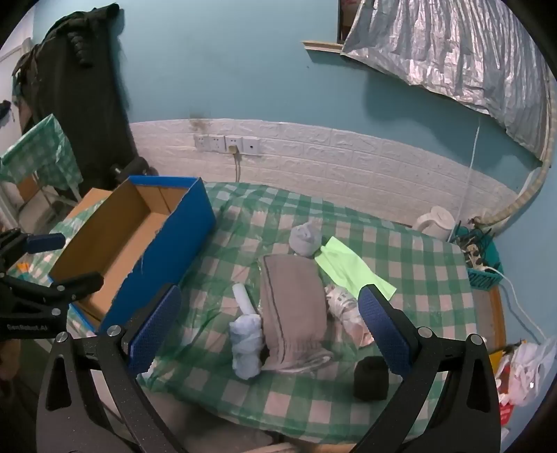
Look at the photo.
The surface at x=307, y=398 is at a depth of 8.7 inches.
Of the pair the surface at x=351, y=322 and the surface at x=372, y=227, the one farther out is the surface at x=372, y=227.
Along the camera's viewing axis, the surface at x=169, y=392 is 8.5 inches out.
